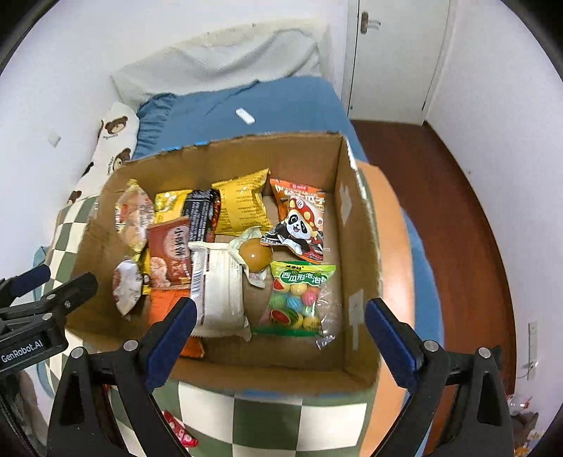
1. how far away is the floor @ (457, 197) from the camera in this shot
120.9 cm
